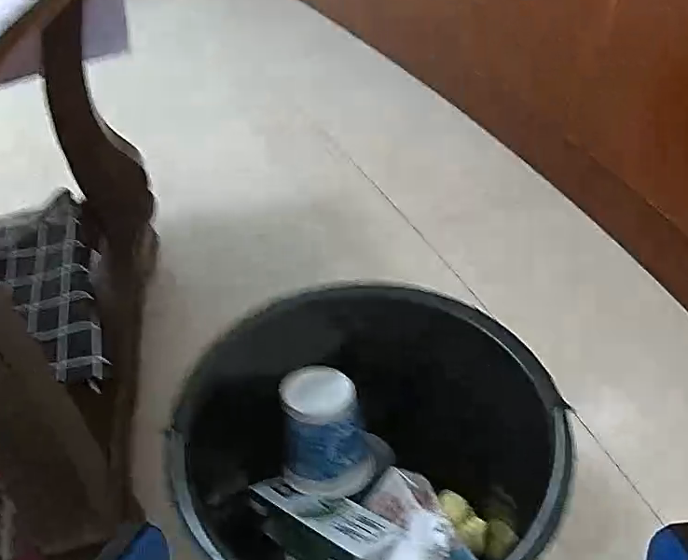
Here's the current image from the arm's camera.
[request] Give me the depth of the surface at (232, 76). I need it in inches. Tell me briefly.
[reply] 49.7 inches or so.
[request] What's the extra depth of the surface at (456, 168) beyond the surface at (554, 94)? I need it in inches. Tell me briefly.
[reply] The surface at (456, 168) is 4.9 inches farther back.
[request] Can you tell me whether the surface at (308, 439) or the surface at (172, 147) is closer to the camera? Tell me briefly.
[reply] I'd say the surface at (308, 439).
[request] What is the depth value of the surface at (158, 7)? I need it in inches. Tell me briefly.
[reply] 69.4 inches or so.
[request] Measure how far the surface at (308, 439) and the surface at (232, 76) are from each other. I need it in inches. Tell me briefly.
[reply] roughly 41.9 inches
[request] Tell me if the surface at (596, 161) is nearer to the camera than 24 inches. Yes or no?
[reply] No.
